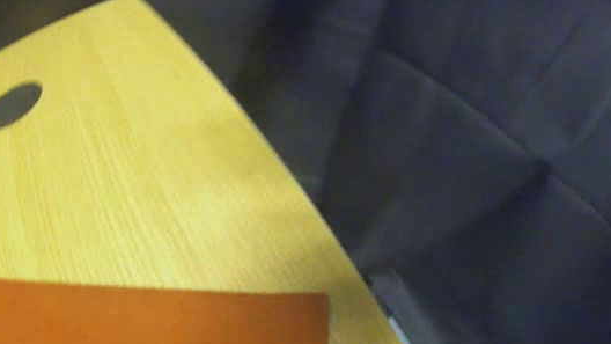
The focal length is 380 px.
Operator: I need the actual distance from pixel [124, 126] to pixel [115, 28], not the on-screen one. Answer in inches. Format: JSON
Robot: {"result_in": 6.2}
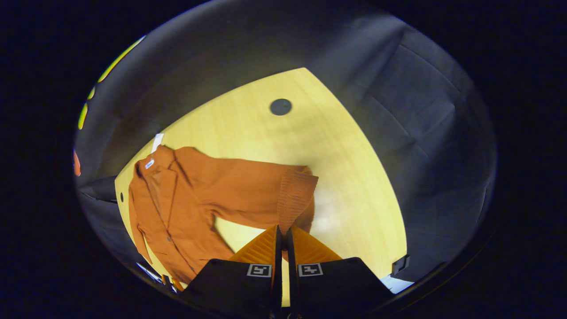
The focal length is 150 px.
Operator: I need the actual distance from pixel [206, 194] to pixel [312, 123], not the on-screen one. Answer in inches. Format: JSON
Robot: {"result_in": 12.2}
